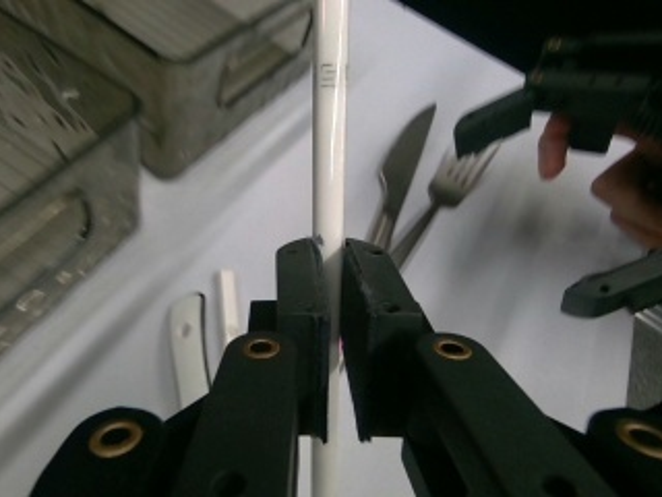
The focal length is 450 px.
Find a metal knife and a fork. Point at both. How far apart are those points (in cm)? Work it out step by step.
Metal knife: at (404, 156), depth ~ 29.0 cm
Fork: at (452, 183), depth ~ 28.9 cm
Offset in the image plane ~ 3.5 cm
Depth offset = 29.0 - 28.9 = 0.1 cm
Distance = sqrt(offset in the image plane**2 + depth offset**2) = sqrt(3.5**2 + 0.1**2) = 3.5 cm
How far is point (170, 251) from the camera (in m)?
0.22
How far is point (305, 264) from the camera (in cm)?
9.0
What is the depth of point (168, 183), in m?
0.24
